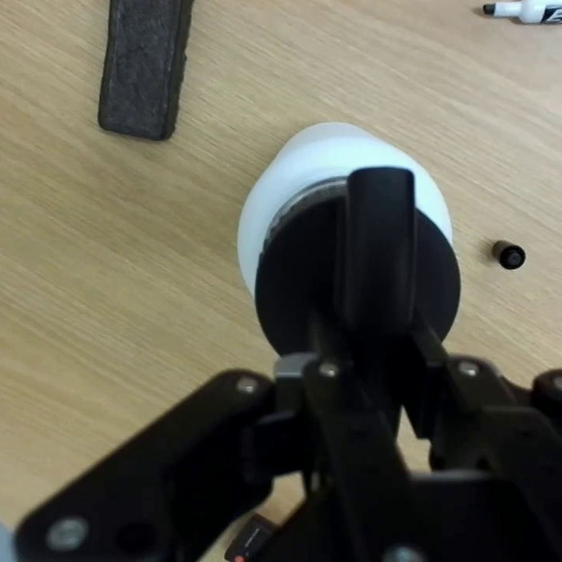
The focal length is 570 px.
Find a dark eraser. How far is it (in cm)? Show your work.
Location: (151, 61)
Edges: (105, 63), (182, 71)
Span in pixels = sqrt((182 - 105)^2 + (71 - 63)^2) = 77 px
True span ≈ 5.3 cm
Distance from the camera = focal length * true span / span in pixels = 570 * 5.3 / 77 = 39.2 cm
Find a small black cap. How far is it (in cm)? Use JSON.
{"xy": [509, 254], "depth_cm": 40.2}
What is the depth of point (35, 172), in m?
0.45
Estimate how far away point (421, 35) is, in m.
0.39
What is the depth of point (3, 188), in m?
0.45
